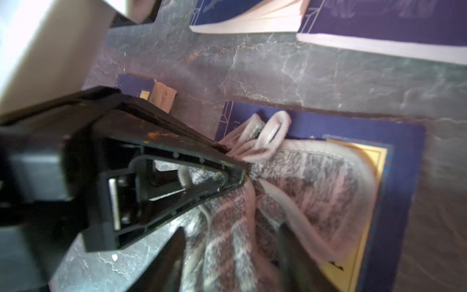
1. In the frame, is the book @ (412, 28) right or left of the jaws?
right
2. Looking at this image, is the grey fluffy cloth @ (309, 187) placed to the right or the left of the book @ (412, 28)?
left
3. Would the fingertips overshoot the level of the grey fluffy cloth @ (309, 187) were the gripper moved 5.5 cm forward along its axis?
yes
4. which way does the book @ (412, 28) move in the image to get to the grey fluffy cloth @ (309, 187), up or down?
down
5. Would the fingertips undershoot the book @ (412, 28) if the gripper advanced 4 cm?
yes
